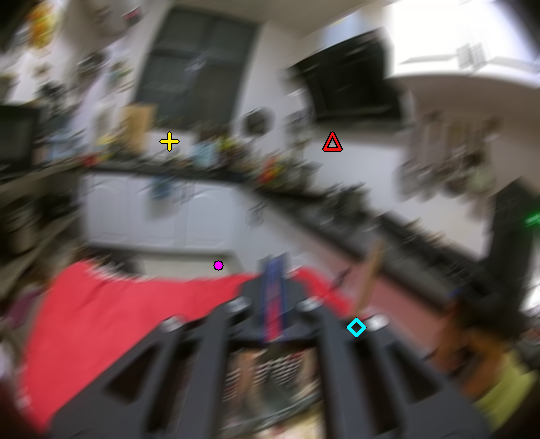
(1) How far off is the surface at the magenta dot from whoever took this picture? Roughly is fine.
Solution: Around 1.7 metres
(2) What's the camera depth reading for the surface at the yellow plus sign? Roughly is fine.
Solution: Around 1.7 metres
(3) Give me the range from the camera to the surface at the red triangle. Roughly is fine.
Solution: Around 1.5 metres
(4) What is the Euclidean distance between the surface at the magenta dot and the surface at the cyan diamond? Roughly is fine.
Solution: Around 1.7 metres
